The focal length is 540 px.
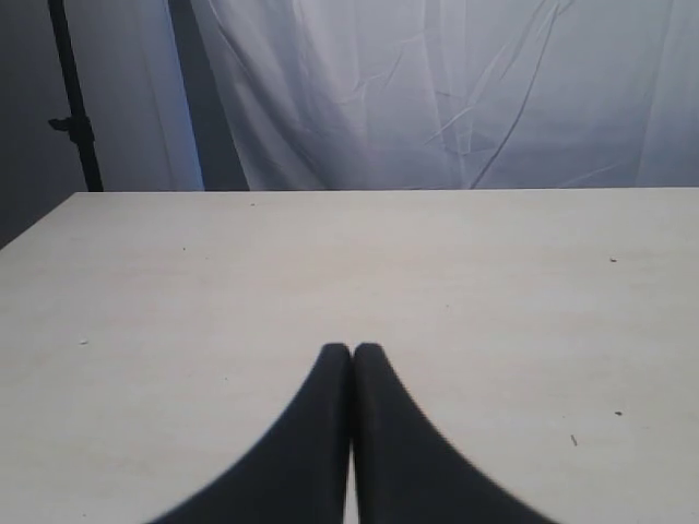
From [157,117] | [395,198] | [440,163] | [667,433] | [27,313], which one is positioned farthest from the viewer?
[157,117]

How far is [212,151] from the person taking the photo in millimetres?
1011

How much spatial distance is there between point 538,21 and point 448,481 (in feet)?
2.517

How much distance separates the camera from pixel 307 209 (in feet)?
2.141

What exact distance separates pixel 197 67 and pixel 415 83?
392 millimetres

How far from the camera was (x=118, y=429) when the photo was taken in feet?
1.183

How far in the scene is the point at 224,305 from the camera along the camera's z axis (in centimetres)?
48.2

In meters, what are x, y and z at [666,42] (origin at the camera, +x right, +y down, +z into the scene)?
(0.422, -0.258, 0.718)

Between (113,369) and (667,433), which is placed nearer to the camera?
(667,433)

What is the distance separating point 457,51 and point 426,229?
30.4cm

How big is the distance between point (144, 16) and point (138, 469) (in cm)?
79.8

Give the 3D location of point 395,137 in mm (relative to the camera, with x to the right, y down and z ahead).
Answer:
(74, -154, 826)

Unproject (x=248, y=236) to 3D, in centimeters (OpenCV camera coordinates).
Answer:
(-11.1, -0.1, 59.7)

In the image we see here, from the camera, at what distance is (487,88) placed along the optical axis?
2.537 ft

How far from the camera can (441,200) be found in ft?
2.172

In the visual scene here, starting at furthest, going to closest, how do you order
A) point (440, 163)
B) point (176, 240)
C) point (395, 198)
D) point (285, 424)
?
1. point (440, 163)
2. point (395, 198)
3. point (176, 240)
4. point (285, 424)

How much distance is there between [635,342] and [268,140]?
64.8 centimetres

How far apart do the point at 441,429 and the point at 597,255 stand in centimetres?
28.1

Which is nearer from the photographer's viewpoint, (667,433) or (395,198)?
(667,433)

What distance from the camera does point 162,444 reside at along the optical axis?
34.7 centimetres

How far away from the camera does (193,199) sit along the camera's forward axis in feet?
2.277

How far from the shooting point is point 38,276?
541mm

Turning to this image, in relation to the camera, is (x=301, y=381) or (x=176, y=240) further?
(x=176, y=240)
